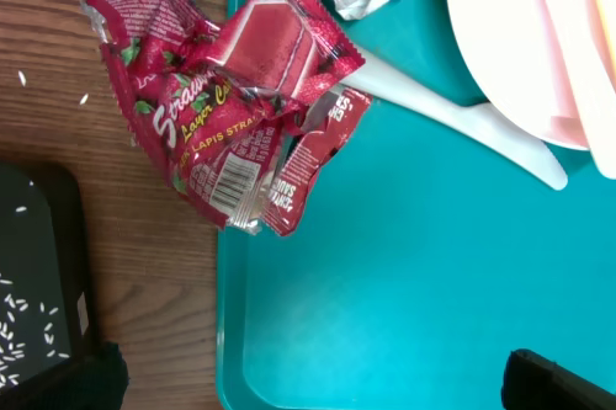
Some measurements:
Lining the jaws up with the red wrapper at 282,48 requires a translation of 1.4cm to the left and 6.3cm up.
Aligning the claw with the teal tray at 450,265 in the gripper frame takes 8.5cm to the right and 6.3cm down.
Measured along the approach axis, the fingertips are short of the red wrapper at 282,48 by 12.4cm.
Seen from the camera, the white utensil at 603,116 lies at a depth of 19.8cm.
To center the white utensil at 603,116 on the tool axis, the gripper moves 14.4cm to the right and 3.3cm up.
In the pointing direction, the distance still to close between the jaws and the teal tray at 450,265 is 14.3cm.
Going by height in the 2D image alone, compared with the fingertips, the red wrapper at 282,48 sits higher.
